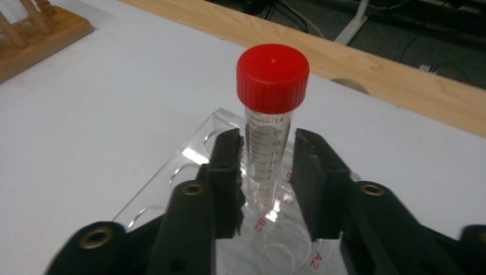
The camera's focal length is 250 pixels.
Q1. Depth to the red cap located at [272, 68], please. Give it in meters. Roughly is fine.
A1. The red cap located at [272, 68] is at a depth of 0.06 meters.

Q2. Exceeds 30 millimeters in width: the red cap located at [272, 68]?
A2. No.

